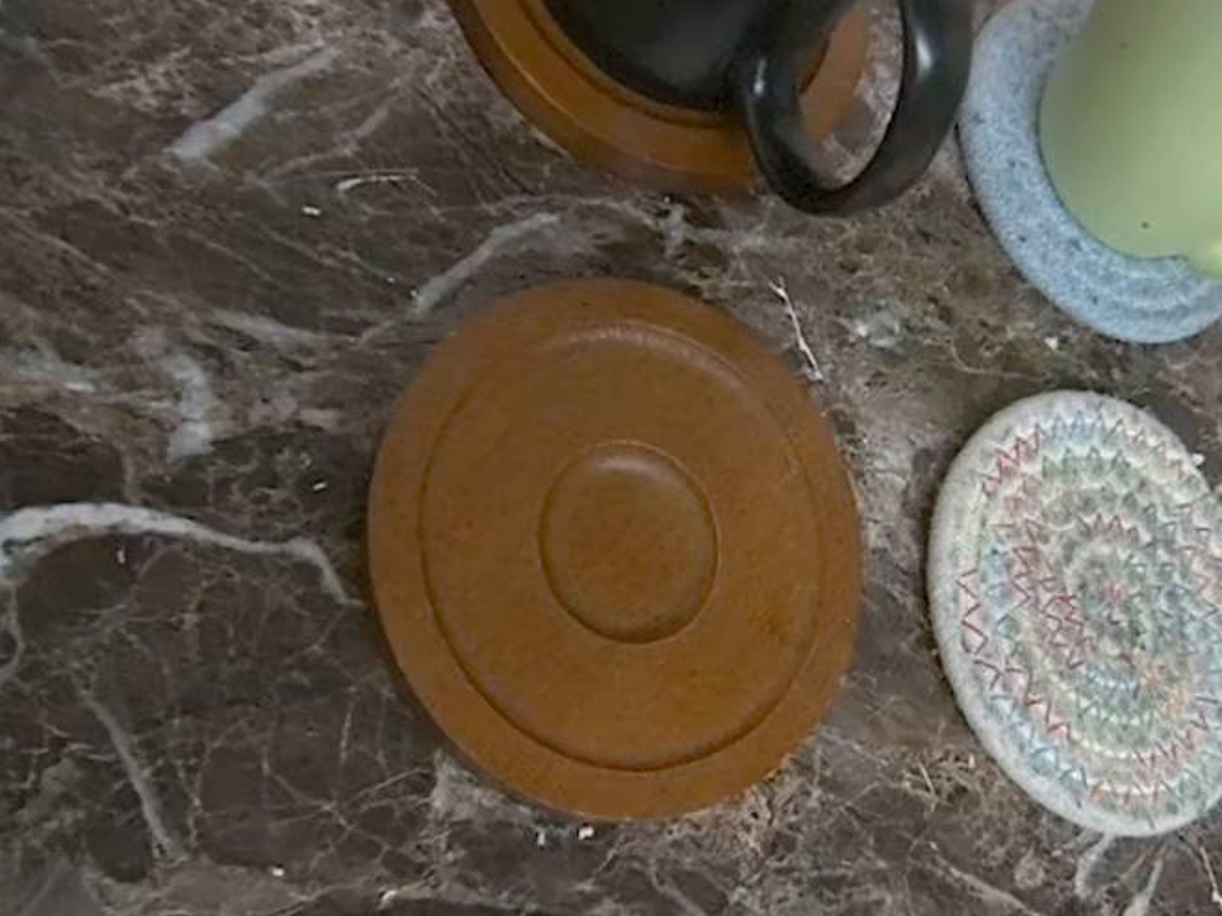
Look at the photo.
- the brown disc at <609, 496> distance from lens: 26.6 cm.
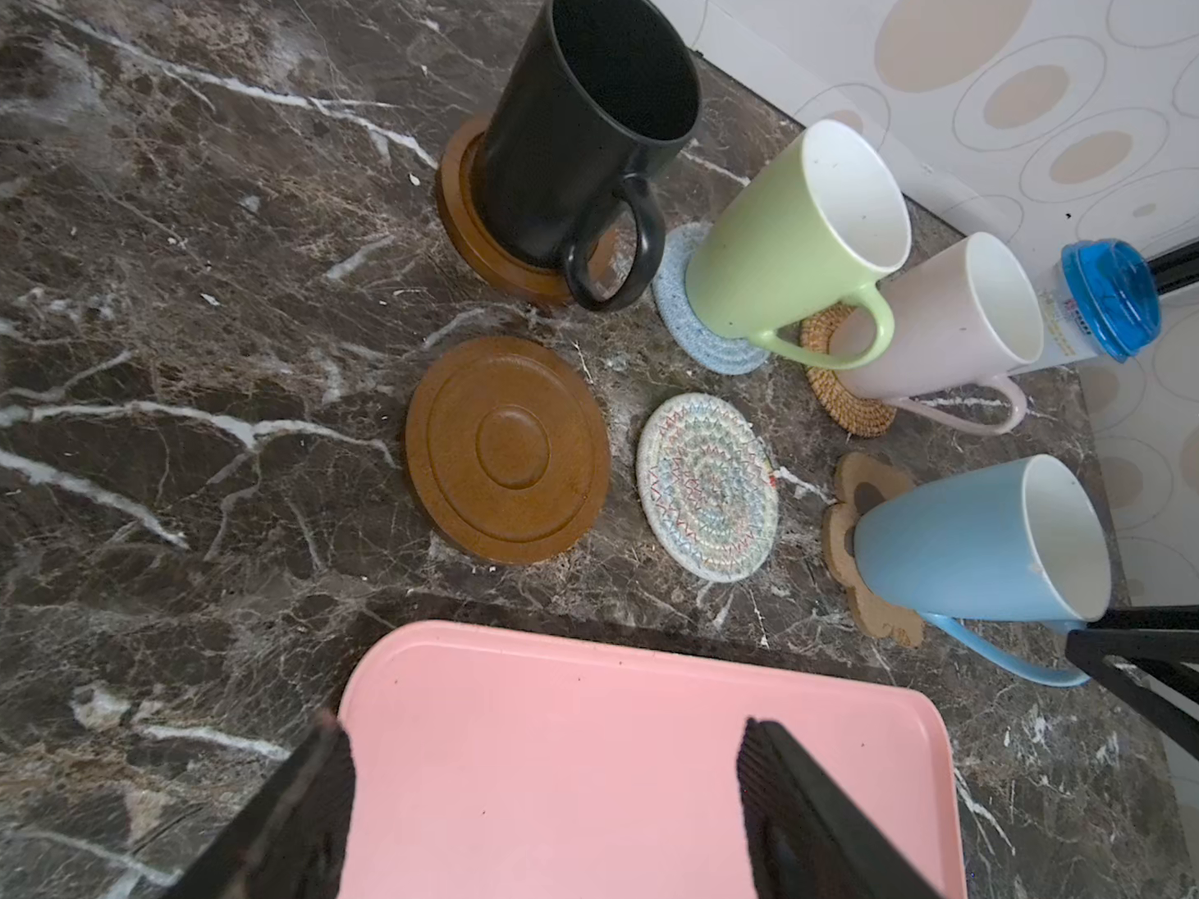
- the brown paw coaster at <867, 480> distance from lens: 40.0 cm.
